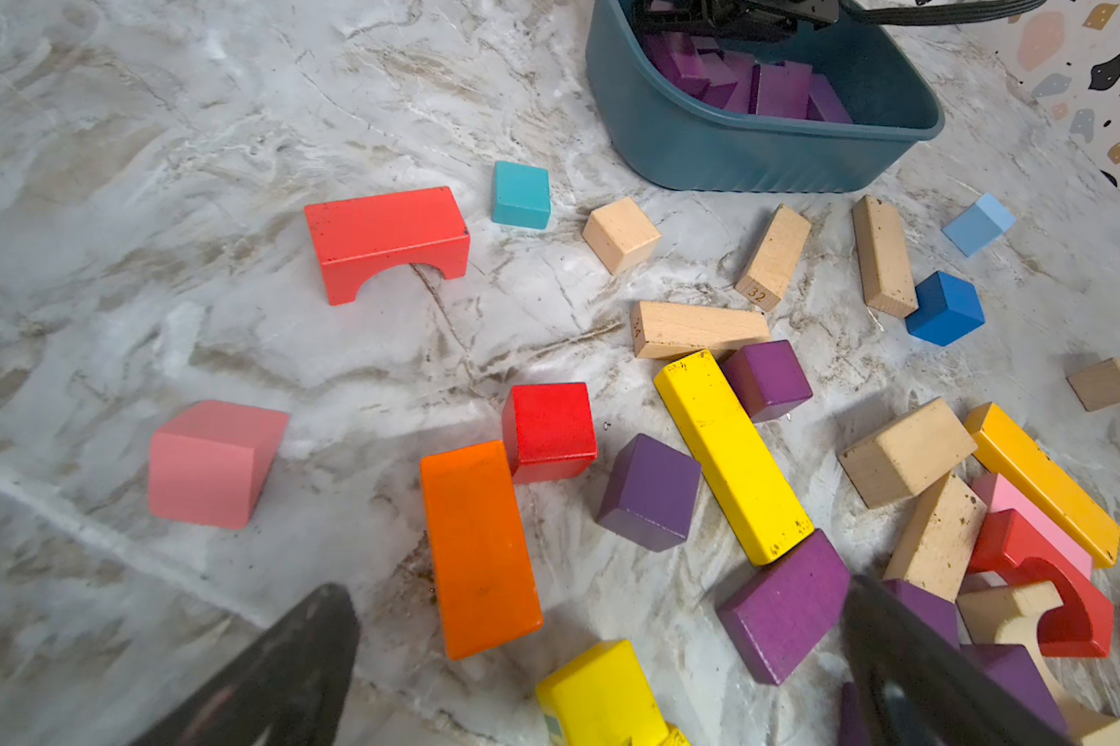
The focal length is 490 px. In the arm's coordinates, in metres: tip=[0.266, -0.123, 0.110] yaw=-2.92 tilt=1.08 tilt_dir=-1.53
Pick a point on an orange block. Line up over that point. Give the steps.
Orange block: at (484, 578)
Where the gripper would land: (533, 625)
Gap right in the picture ≈ -0.016 m
Gap up in the picture ≈ 0.011 m
Picture right, in the arm's axes = (cos(yaw), sin(yaw)) = (cos(-2.92), sin(-2.92)) = (-0.976, -0.220)
Picture up, in the arm's axes = (-sin(yaw), cos(yaw)) = (0.220, -0.976)
Move = gap right × picture right + gap up × picture up = -0.016 × (-0.976, -0.220) + 0.011 × (0.220, -0.976) = (0.018, -0.007) m
Goal = tip + move = (0.266, -0.123) + (0.018, -0.007) = (0.284, -0.130) m
Distance to move = √(0.018² + (-0.007)²) = 0.019 m
Lined up before the move (within 0.02 m)? 0.019 < 0.02, so yes
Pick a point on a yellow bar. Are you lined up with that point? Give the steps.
Yellow bar: at (759, 503)
Where the gripper would land: (533, 625)
Gap right in the picture ≈ 0.097 m
Gap up in the picture ≈ 0.044 m
Picture right, in the arm's axes = (cos(yaw), sin(yaw)) = (cos(-2.92), sin(-2.92)) = (-0.976, -0.220)
Picture up, in the arm's axes = (-sin(yaw), cos(yaw)) = (0.220, -0.976)
Move = gap right × picture right + gap up × picture up = 0.097 × (-0.976, -0.220) + 0.044 × (0.220, -0.976) = (-0.085, -0.064) m
Goal = tip + move = (0.266, -0.123) + (-0.085, -0.064) = (0.181, -0.187) m
Distance to move = √((-0.085)² + (-0.064)²) = 0.106 m
Lined up (within 0.02 m)? 0.106 ≥ 0.02, so no
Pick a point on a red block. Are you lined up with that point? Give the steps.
Red block: at (373, 234)
Where the gripper would land: (533, 625)
Gap right in the picture ≈ -0.074 m
Gap up in the picture ≈ 0.123 m
Picture right, in the arm's axes = (cos(yaw), sin(yaw)) = (cos(-2.92), sin(-2.92)) = (-0.976, -0.220)
Picture up, in the arm's axes = (-sin(yaw), cos(yaw)) = (0.220, -0.976)
Move = gap right × picture right + gap up × picture up = -0.074 × (-0.976, -0.220) + 0.123 × (0.220, -0.976) = (0.099, -0.104) m
Goal = tip + move = (0.266, -0.123) + (0.099, -0.104) = (0.365, -0.227) m
Distance to move = √(0.099² + (-0.104)²) = 0.144 m
Lined up (within 0.02 m)? 0.144 ≥ 0.02, so no
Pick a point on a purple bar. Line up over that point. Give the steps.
Purple bar: at (783, 611)
Where the gripper would land: (533, 625)
Gap right in the picture ≈ 0.102 m
Gap up in the picture ≈ 0.006 m
Picture right, in the arm's axes = (cos(yaw), sin(yaw)) = (cos(-2.92), sin(-2.92)) = (-0.976, -0.220)
Picture up, in the arm's axes = (-sin(yaw), cos(yaw)) = (0.220, -0.976)
Move = gap right × picture right + gap up × picture up = 0.102 × (-0.976, -0.220) + 0.006 × (0.220, -0.976) = (-0.098, -0.028) m
Goal = tip + move = (0.266, -0.123) + (-0.098, -0.028) = (0.168, -0.151) m
Distance to move = √((-0.098)² + (-0.028)²) = 0.102 m
Lined up before the move (within 0.02 m)? 0.102 ≥ 0.02, so no
